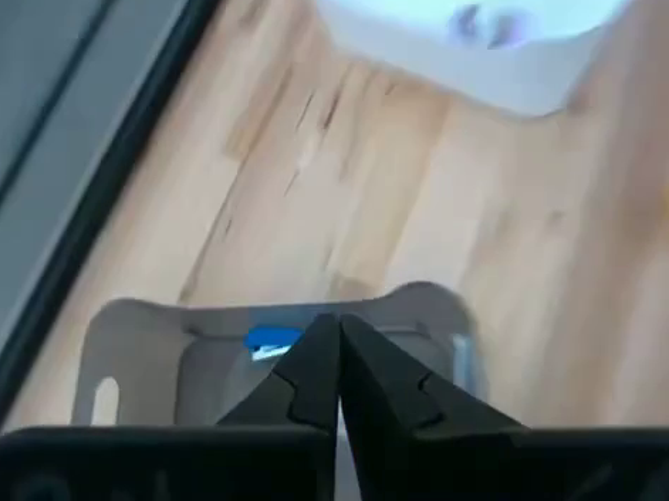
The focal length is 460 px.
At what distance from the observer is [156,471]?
35 mm

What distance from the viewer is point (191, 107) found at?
14.73 inches

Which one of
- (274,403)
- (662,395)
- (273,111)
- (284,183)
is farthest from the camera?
(273,111)

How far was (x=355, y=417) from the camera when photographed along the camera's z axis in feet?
0.282

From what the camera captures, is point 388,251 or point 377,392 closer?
point 377,392

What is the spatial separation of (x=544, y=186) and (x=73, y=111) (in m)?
1.913

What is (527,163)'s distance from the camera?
0.291m

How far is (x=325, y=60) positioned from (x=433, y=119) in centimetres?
10.2

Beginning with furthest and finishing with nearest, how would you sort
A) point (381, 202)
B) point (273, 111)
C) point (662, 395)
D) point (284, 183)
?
1. point (273, 111)
2. point (284, 183)
3. point (381, 202)
4. point (662, 395)

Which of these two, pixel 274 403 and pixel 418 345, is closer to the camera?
pixel 274 403

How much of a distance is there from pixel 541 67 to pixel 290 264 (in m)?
0.184

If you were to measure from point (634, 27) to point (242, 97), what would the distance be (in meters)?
0.269

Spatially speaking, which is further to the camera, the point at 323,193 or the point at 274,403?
the point at 323,193

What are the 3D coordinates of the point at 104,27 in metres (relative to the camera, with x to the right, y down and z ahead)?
(-0.955, -0.927, 1.829)

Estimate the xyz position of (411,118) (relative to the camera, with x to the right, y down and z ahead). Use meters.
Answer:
(0.052, -0.090, 0.320)

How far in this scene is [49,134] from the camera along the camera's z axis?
1.721m

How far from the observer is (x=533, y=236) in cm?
27.6

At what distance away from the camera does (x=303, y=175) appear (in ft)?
1.072

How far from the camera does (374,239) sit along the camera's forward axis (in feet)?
0.981

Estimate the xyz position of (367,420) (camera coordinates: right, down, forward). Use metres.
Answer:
(0.005, 0.029, 0.079)

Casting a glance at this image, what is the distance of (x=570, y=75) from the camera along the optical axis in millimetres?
272

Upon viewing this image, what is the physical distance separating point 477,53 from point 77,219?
1.004ft

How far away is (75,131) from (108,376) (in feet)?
5.804
